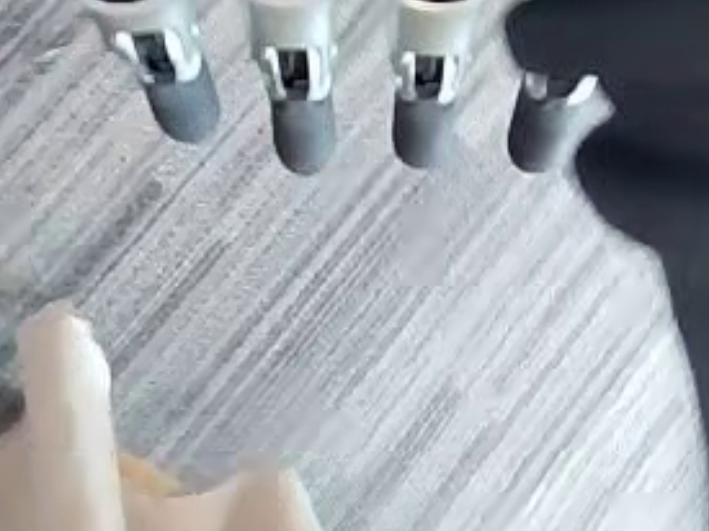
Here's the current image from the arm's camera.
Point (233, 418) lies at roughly 25.9 inches from the camera.
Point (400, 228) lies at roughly 27.9 inches from the camera.
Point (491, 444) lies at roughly 30.4 inches from the camera.
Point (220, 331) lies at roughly 25.4 inches from the camera.
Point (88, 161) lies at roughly 23.6 inches from the camera.
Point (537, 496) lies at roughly 31.7 inches from the camera.
